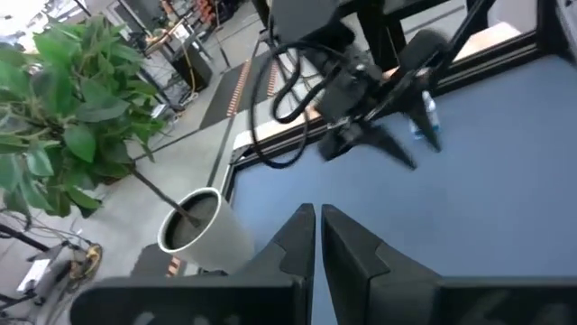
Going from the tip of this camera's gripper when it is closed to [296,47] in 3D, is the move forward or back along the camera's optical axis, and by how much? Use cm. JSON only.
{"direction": "forward", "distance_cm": 18.5}

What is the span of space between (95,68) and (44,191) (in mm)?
135

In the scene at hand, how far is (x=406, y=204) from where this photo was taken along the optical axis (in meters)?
0.475

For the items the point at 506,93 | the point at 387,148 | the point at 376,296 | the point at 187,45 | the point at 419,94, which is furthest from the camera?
the point at 187,45

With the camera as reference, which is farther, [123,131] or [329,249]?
[123,131]

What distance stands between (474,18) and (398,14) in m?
0.420

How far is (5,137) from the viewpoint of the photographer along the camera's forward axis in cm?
25.1

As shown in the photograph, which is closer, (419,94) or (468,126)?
(419,94)

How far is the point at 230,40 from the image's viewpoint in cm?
515.6

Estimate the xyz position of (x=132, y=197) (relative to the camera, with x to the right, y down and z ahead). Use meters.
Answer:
(-1.680, 0.338, 3.087)

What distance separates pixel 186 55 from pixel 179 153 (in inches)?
70.82

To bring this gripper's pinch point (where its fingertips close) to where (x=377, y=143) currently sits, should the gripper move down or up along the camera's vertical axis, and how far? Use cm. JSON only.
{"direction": "up", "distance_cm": 4.5}

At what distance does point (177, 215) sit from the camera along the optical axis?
0.546 m

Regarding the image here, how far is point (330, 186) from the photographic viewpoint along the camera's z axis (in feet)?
1.933

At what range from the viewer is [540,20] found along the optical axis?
20.07 inches

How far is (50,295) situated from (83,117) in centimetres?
304.6

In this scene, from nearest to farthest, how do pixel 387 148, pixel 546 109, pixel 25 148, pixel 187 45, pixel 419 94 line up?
pixel 25 148 → pixel 419 94 → pixel 387 148 → pixel 546 109 → pixel 187 45

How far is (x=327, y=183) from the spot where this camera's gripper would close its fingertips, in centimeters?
49.3

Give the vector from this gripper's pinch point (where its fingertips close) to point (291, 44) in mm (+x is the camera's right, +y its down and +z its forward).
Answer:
(-10, -137, 176)

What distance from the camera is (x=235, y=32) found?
5226 mm

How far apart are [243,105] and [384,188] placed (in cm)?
289.1

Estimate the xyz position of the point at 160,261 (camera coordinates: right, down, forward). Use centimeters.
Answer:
(-94.0, 69.2, 209.8)

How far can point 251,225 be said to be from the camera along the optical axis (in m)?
0.626

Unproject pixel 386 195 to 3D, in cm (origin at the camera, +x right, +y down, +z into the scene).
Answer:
(16.6, 5.2, 50.8)

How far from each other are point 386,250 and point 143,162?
398.3 centimetres

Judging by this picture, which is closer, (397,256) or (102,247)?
(397,256)

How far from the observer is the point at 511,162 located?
43.6 centimetres
